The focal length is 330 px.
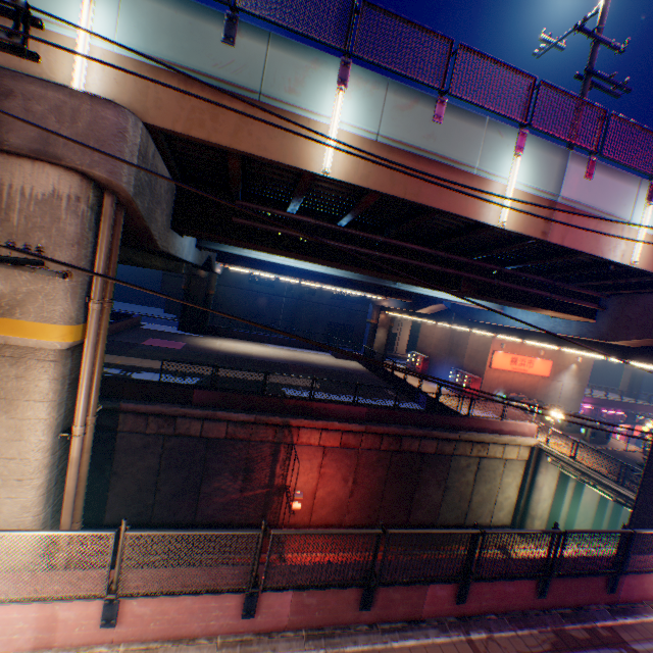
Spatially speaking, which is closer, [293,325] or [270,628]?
[270,628]

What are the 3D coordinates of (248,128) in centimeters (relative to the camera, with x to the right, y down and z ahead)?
(-170, -432, 711)

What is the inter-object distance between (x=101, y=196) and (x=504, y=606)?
41.7ft

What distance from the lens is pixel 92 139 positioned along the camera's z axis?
578 cm

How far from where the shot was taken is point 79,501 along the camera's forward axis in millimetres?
7484

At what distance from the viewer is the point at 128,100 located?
257 inches

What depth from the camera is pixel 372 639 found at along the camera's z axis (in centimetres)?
654

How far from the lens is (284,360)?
30500mm

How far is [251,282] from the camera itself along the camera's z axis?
158 ft

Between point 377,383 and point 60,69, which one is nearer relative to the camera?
point 60,69

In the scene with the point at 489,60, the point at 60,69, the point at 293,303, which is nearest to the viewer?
the point at 60,69

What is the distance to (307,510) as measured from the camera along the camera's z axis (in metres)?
17.9

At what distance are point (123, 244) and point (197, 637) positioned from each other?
32.5ft

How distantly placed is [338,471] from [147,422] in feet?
33.0

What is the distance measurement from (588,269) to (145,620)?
1539cm

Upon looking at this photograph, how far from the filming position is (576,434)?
24438 millimetres

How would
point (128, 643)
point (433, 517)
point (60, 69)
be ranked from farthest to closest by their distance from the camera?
point (433, 517) → point (60, 69) → point (128, 643)

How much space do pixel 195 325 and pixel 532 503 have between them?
33.1m

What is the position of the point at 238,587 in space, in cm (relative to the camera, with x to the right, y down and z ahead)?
(-158, 468, 586)

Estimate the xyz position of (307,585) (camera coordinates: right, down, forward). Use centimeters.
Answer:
(-36, 491, 620)

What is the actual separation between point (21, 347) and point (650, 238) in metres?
16.7

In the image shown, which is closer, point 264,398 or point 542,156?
point 542,156

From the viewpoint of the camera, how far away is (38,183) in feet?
18.8
